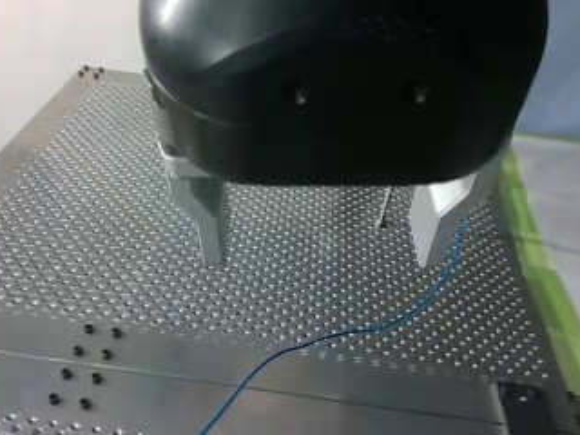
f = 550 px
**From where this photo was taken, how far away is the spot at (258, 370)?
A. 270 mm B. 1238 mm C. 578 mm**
C

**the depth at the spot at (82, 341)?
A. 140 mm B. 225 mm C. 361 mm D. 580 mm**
D

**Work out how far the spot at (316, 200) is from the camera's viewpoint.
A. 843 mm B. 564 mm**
A

